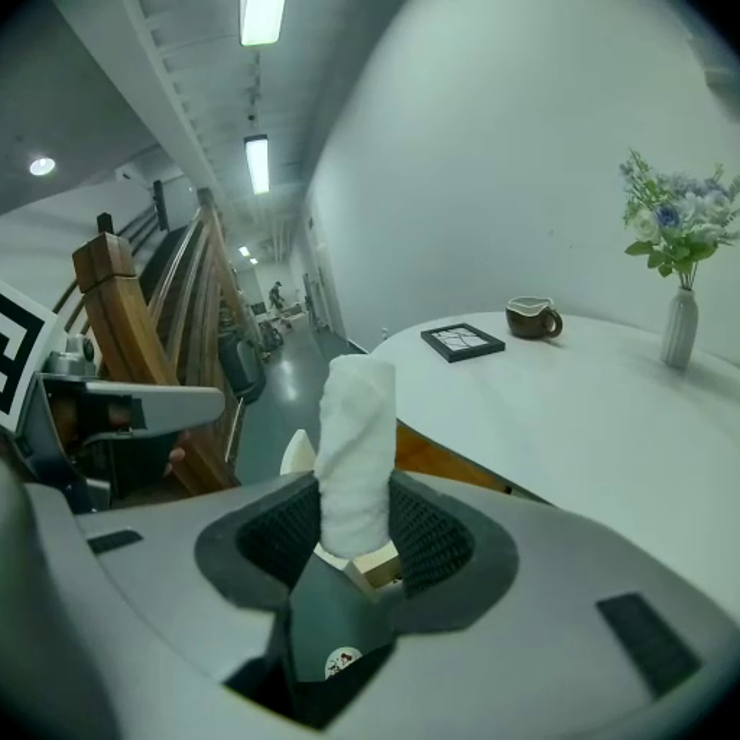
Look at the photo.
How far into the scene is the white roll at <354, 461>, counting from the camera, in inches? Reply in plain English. From where the picture was taken, the white roll at <354, 461> is about 3.8 in away.
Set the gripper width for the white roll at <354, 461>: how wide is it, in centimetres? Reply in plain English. To grasp the white roll at <354, 461>, the gripper must open about 3.6 cm.
